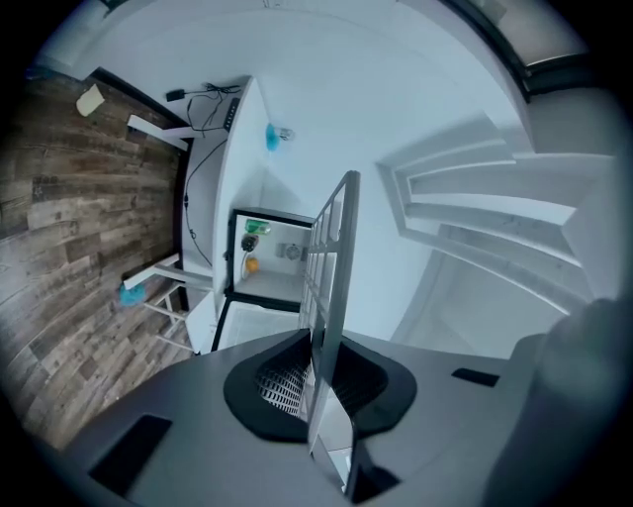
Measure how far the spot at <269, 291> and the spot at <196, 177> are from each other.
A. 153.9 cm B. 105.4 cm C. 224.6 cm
B
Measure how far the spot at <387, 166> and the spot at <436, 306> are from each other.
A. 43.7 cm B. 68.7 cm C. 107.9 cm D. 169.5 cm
D
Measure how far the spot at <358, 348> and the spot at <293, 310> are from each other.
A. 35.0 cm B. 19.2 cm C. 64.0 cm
C
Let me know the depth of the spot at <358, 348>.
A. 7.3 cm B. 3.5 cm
A
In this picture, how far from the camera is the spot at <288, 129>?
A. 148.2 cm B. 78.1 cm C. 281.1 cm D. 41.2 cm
B
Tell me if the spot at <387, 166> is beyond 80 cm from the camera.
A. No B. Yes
B
